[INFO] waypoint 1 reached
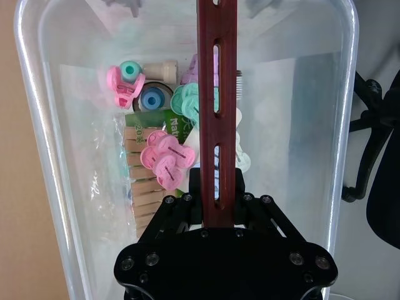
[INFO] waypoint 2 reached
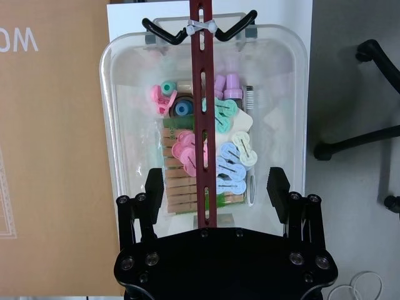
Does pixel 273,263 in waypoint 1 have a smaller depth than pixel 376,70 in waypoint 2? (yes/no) Yes
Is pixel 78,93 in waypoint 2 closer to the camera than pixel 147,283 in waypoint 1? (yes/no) No
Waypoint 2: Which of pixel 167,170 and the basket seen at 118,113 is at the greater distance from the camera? pixel 167,170
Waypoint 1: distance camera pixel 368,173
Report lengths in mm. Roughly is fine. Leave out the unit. 881
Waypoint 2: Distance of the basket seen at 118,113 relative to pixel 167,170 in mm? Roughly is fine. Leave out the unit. 138
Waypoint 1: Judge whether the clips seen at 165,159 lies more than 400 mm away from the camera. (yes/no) No
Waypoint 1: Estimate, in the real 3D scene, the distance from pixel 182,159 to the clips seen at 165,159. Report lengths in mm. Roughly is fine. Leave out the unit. 18
